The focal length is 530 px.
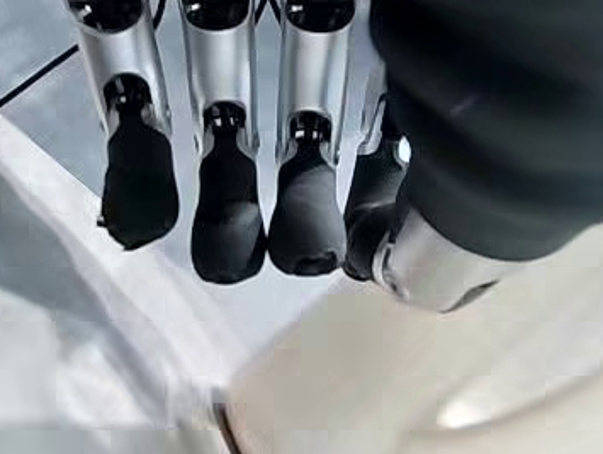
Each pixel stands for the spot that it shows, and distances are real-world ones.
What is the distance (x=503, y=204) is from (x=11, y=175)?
13.0 centimetres

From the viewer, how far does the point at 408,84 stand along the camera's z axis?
0.069 meters

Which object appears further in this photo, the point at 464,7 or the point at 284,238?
the point at 284,238

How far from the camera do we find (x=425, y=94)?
0.219 feet

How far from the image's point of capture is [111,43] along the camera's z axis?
12.1 cm

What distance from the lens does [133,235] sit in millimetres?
119

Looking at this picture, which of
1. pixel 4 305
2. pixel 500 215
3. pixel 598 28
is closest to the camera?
pixel 598 28

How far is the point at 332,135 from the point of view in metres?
0.141

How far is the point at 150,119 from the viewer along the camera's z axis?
0.132m

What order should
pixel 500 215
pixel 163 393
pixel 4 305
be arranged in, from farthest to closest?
pixel 163 393
pixel 4 305
pixel 500 215

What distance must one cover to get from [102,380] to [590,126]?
10.9 centimetres

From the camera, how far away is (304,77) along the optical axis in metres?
0.131

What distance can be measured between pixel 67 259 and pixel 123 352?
3.1 centimetres

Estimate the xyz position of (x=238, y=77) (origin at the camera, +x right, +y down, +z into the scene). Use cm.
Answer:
(-1.7, -3.9, 13.8)

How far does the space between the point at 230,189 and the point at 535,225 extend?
0.078 meters

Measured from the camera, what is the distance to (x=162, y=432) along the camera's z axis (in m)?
0.131

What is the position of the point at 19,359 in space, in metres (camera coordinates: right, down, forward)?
(-0.052, 0.024, 0.097)

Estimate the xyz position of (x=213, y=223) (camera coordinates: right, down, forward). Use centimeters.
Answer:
(-2.2, -0.1, 12.9)

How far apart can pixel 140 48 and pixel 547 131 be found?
9.9cm

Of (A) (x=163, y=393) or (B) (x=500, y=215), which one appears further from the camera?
(A) (x=163, y=393)

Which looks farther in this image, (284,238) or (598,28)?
(284,238)

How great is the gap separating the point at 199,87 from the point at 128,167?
1.26 inches

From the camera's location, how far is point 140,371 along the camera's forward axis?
0.146 m
